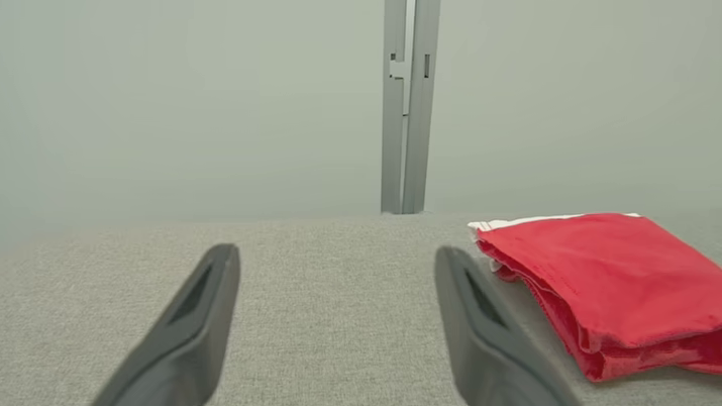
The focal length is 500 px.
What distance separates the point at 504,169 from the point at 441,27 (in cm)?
25.7

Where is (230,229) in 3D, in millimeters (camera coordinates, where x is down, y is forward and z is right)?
(27, 504, -136)

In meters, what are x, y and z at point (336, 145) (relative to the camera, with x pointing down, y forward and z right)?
(-0.094, 0.816, -0.040)

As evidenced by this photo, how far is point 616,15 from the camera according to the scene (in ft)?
2.56

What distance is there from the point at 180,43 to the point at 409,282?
54.4 cm

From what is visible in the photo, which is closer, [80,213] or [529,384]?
[529,384]

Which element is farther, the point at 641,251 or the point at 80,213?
the point at 80,213

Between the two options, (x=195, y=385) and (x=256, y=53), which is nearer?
(x=195, y=385)

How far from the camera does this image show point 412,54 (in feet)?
2.55

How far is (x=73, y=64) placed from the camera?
0.72 m

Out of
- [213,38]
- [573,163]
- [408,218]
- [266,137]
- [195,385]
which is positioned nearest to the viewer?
[195,385]

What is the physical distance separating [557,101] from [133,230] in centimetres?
66.9

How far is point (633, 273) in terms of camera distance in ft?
1.08

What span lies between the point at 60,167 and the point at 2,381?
22.73 inches

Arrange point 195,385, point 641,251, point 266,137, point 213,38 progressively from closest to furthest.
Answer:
point 195,385 → point 641,251 → point 213,38 → point 266,137

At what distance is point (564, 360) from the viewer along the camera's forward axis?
0.31m

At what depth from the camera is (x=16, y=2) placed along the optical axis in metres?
0.68

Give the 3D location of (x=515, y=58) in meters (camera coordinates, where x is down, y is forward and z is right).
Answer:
(-0.223, 0.791, 0.236)

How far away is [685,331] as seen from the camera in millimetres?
287

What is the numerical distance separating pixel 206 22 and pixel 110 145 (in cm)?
25.2

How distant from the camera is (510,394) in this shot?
7.8cm

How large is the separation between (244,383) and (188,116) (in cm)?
57.7

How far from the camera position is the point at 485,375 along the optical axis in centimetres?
8.5
